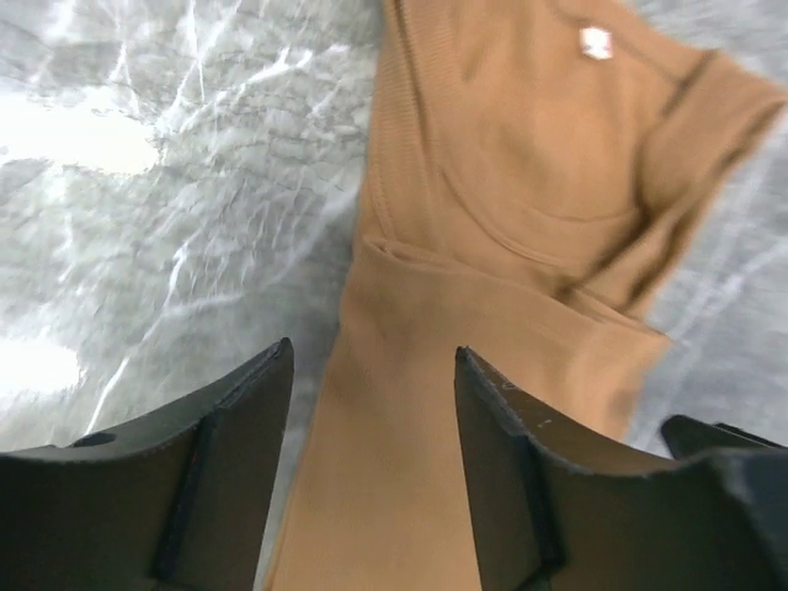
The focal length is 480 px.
[request] lateral delta fingertips to the tan cloth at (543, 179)
A rough figure will do. Answer in a sentence.
[reply] The off-center distance of the tan cloth from the gripper centerline is 8 cm to the right.
[request] Does the small white label lie left or right of the jaws? Answer in a sentence.
[reply] For alignment with the small white label, the direction of travel is right.
